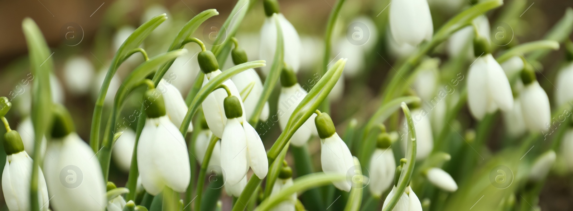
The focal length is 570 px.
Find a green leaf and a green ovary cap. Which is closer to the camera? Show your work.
Green leaf: at (112, 70), depth ~ 14.5 cm
Green ovary cap: at (61, 122), depth ~ 12.4 cm
Comparison: 12.4 < 14.5
Closer: green ovary cap
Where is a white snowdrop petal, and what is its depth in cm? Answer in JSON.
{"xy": [234, 152], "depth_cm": 13.4}
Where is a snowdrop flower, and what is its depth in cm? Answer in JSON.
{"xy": [162, 150], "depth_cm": 12.9}
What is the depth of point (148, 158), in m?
0.13
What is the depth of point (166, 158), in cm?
12.9
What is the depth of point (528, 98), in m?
0.19
